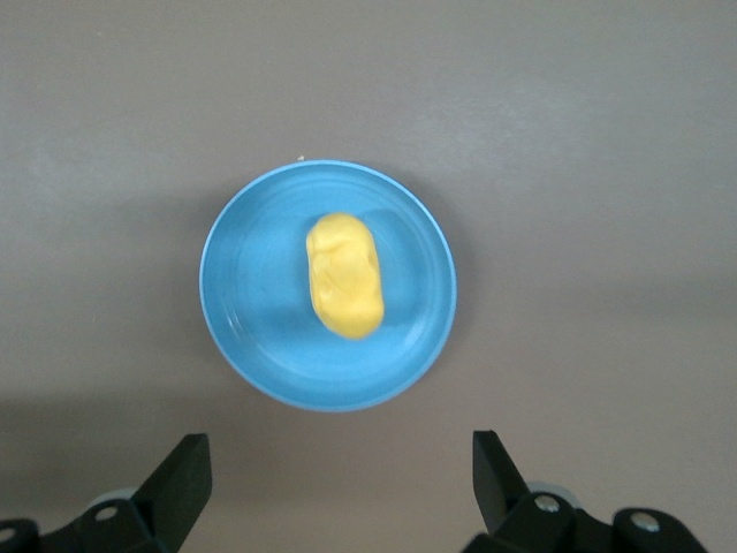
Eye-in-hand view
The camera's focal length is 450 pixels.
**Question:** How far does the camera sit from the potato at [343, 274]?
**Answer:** 305 mm

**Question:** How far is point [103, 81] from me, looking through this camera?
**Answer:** 341 mm

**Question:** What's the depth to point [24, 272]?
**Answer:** 379 mm

